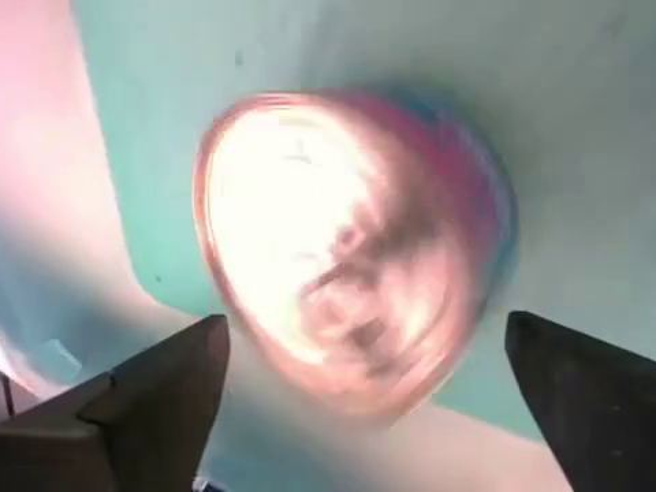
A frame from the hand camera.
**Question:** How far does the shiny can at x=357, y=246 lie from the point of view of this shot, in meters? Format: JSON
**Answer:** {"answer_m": 0.123}

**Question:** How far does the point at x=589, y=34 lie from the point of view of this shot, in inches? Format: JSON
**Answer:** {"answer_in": 4.4}

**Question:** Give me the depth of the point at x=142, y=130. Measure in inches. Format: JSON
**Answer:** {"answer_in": 7.2}

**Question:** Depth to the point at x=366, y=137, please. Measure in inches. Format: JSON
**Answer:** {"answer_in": 4.3}

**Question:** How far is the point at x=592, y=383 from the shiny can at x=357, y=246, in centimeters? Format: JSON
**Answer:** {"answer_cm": 6.4}

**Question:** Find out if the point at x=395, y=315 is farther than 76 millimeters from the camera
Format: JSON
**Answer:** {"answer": true}

